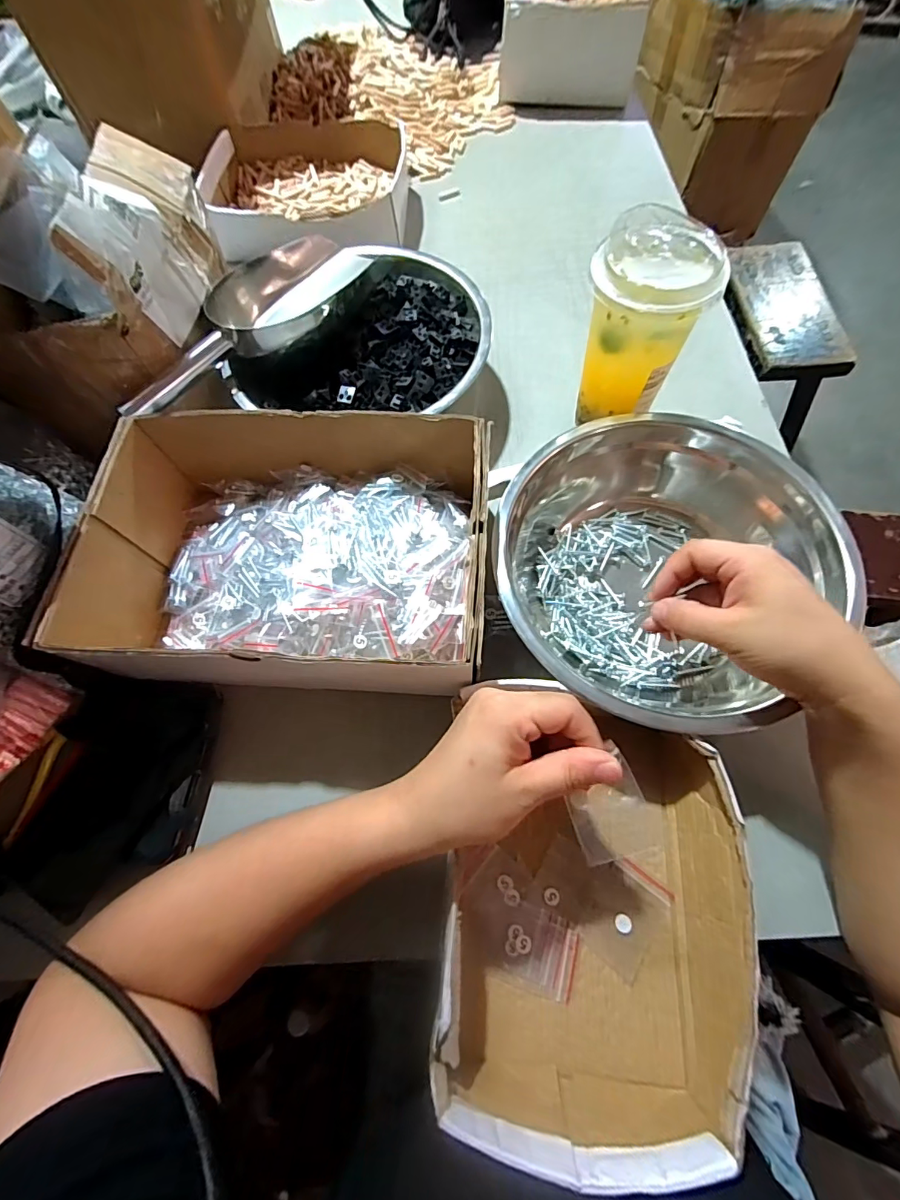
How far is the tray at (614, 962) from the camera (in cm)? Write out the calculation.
Edges: (607, 717), (607, 1197)
Real size ≈ 29.4 cm
Size in the image = 1197 - 717 = 480 px
Focal length ≈ 470 px
Distance from the camera = focal length · real size / size in the image = 470 · 29.4 / 480 = 28.8 cm
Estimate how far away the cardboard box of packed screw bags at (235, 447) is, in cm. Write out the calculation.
Edges: (70, 540), (486, 560)
Real size ≈ 32.4 cm
Size in the image = √((486 - 70)² + (560 - 540)²) = 416 px
Distance from the camera = focal length · real size / size in the image = 470 · 32.4 / 416 = 36.6 cm
